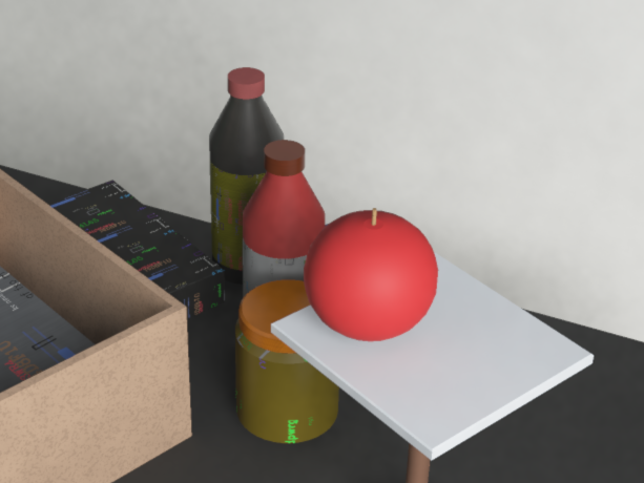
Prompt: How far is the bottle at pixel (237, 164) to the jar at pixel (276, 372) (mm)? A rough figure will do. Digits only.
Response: 209

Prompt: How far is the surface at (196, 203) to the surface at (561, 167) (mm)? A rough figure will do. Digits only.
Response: 425

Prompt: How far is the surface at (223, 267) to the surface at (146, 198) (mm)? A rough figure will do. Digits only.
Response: 389

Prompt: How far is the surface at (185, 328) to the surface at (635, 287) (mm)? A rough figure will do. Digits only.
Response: 545

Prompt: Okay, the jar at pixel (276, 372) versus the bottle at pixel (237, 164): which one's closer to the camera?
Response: jar

